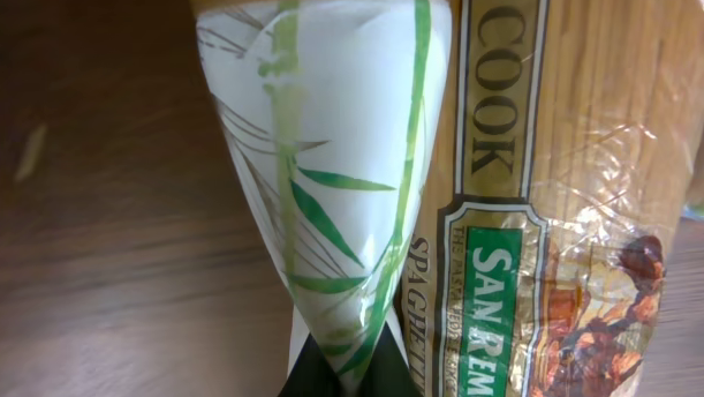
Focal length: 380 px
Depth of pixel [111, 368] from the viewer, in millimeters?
132mm
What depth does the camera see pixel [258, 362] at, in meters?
0.136m
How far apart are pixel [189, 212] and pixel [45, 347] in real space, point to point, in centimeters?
7.2cm
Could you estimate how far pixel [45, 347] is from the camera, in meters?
0.127m
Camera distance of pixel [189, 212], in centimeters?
11.8cm
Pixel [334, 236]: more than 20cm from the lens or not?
Nope
